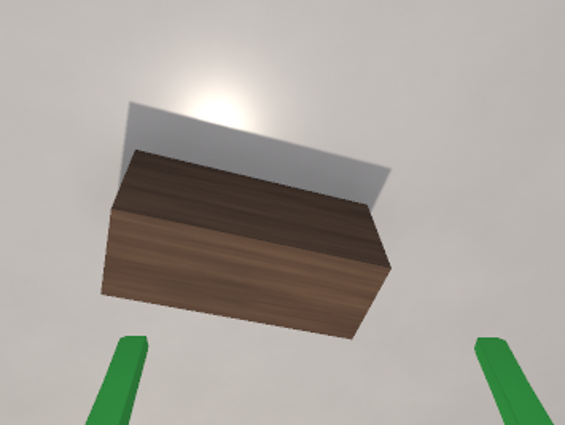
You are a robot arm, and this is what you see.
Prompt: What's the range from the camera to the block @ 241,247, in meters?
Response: 0.217 meters

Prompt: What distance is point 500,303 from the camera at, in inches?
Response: 12.7 inches

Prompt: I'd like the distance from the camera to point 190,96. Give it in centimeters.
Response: 23.8 centimeters

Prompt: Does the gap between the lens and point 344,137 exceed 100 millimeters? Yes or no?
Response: yes

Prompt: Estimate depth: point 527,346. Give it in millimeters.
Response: 348 millimeters

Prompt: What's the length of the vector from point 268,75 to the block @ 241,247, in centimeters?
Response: 8.1 centimeters

